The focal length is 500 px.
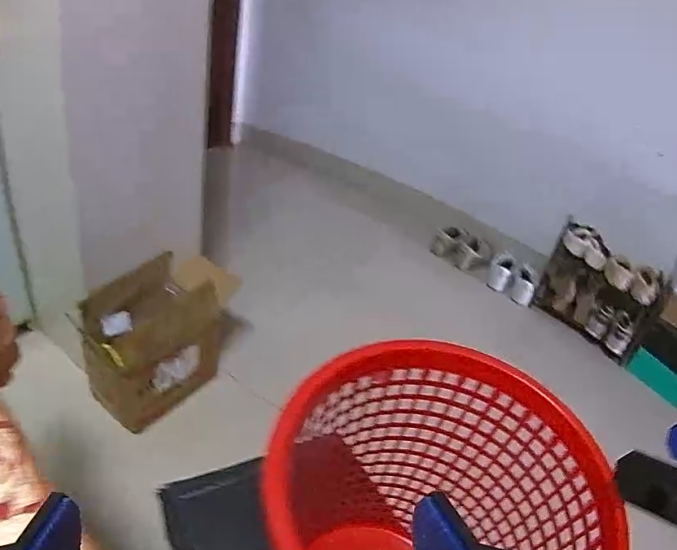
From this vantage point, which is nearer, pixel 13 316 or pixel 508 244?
pixel 13 316

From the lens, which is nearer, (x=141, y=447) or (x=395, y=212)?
(x=141, y=447)

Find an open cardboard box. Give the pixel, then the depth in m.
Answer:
[155,336], 0.888 m

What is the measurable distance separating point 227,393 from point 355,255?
736 mm

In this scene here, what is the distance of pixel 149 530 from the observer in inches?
30.41

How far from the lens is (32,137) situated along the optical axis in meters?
0.752

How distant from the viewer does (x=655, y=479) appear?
133 mm

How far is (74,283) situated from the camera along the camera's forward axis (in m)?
0.887

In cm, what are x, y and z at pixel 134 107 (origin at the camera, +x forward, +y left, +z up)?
(78.9, 33.5, 30.4)

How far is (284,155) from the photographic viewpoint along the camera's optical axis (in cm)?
226.3

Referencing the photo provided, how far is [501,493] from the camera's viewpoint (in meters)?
0.317

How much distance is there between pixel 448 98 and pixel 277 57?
784 mm

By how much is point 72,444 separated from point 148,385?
215 millimetres

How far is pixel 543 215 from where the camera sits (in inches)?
68.87

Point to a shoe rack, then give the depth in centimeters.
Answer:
[602,295], 148.9 centimeters

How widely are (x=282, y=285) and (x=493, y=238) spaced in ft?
2.891

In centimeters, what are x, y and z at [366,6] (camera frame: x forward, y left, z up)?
(176.2, -15.3, 104.9)

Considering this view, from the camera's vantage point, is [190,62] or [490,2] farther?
[490,2]

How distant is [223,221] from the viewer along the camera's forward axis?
1694 millimetres
